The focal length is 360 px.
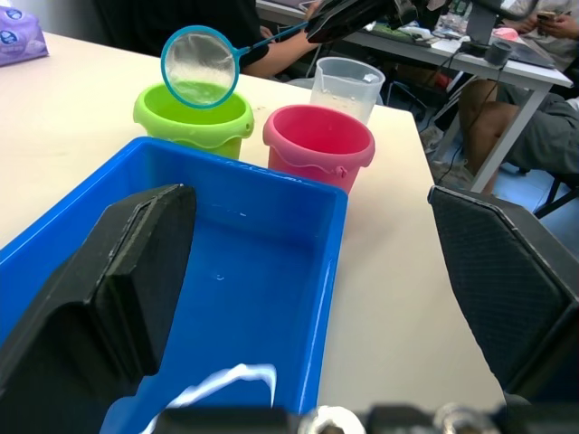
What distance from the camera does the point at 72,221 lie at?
0.801 feet

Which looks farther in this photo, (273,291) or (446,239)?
(273,291)

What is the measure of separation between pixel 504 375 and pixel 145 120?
0.323 metres

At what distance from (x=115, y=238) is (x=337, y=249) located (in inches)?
7.76

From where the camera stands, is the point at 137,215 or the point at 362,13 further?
the point at 362,13

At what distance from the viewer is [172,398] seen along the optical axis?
0.684 feet

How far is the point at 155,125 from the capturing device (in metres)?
0.314

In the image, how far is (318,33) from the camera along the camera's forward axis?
1.222ft

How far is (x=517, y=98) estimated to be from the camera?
1.116 m

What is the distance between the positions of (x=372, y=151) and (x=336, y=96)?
144 millimetres

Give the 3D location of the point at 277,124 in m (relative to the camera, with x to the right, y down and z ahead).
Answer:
(-0.012, -0.092, 0.354)

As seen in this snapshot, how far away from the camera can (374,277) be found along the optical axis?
329 millimetres

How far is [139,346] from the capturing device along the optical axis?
0.066 metres

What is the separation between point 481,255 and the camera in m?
0.074

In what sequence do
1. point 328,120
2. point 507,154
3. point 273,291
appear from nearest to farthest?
point 273,291
point 328,120
point 507,154

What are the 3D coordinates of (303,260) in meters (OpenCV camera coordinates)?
(0.013, 0.039, 0.320)

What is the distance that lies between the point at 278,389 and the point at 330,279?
0.076 metres

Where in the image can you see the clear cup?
(346, 83)
